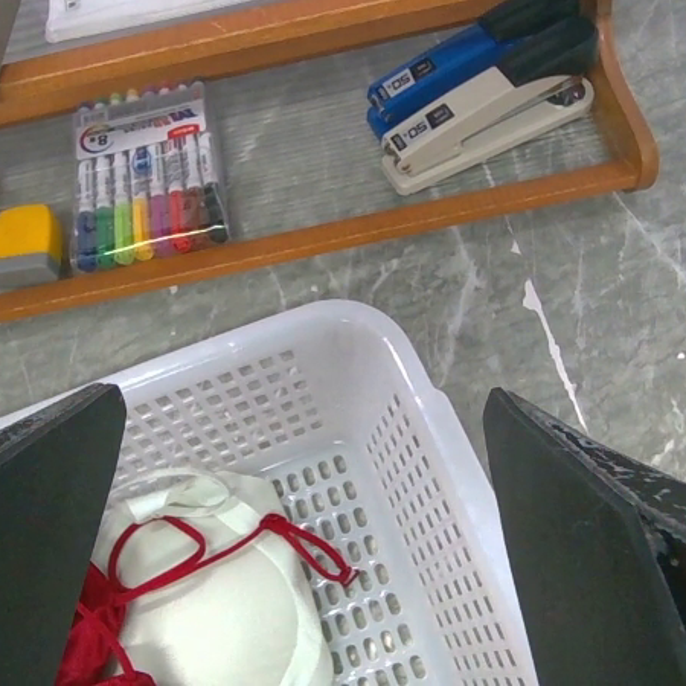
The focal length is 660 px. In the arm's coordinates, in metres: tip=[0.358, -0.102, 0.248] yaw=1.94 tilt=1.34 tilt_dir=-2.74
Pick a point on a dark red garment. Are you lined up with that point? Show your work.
Dark red garment: pixel (104, 595)
Spot straight below the gripper: (367, 543)
Gap right in the picture ≈ -0.126 m
Gap up in the picture ≈ -0.031 m
Picture right, in the arm's axes = (cos(yaw), sin(yaw)) = (cos(1.94), sin(1.94)) = (-0.361, 0.933)
Picture up, in the arm's axes = (-sin(yaw), cos(yaw)) = (-0.933, -0.361)
Move = gap right × picture right + gap up × picture up = -0.126 × (-0.361, 0.933) + (-0.031) × (-0.933, -0.361) = (0.074, -0.106) m
Target = tip + move = (0.358, -0.102) + (0.074, -0.106) = (0.432, -0.208) m
Length of the move = √(0.074² + (-0.106)²) = 0.129 m
Lined up (within 0.02 m)? 0.129 ≥ 0.02, so no
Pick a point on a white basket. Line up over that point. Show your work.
White basket: pixel (296, 400)
Spot straight below the gripper: (367, 543)
Gap right in the picture ≈ -0.034 m
Gap up in the picture ≈ 0.066 m
Picture right, in the arm's axes = (cos(yaw), sin(yaw)) = (cos(1.94), sin(1.94)) = (-0.361, 0.933)
Picture up, in the arm's axes = (-sin(yaw), cos(yaw)) = (-0.933, -0.361)
Move = gap right × picture right + gap up × picture up = -0.034 × (-0.361, 0.933) + 0.066 × (-0.933, -0.361) = (-0.049, -0.056) m
Target = tip + move = (0.358, -0.102) + (-0.049, -0.056) = (0.309, -0.158) m
Length of the move = √((-0.049)² + (-0.056)²) = 0.074 m
Lined up before moving (within 0.02 m)? 0.074 ≥ 0.02, so no
